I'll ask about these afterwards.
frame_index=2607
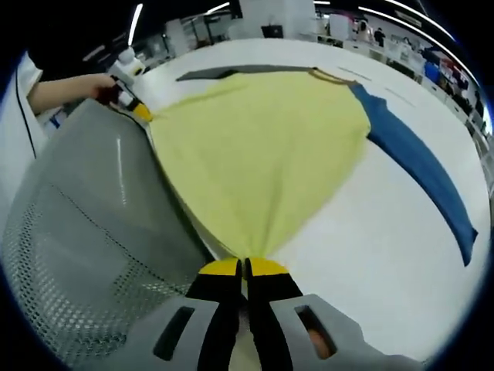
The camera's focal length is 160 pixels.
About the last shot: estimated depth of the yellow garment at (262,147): 19.1 cm
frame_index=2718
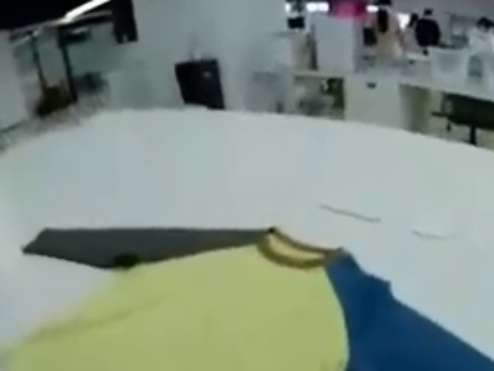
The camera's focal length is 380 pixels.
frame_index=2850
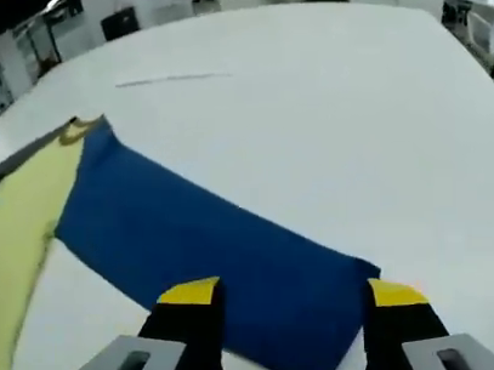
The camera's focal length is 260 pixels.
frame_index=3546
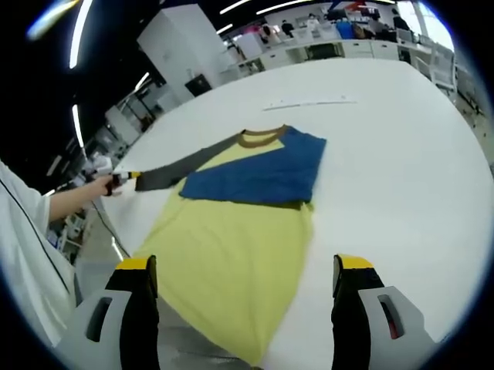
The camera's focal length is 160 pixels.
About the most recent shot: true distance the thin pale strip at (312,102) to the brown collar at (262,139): 20.4 cm
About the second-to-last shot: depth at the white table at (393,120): 23.2 cm
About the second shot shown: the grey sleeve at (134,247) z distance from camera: 61.0 cm
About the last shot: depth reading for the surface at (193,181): 39.8 cm
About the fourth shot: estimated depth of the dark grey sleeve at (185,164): 49.5 cm
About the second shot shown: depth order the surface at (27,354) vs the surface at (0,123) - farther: The surface at (0,123)
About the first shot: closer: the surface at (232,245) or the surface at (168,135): The surface at (232,245)
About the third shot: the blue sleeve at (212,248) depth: 18.4 cm
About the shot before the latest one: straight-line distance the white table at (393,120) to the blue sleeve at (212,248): 21.6 cm
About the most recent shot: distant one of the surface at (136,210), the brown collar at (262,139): The surface at (136,210)
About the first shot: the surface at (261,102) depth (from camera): 25.7 cm
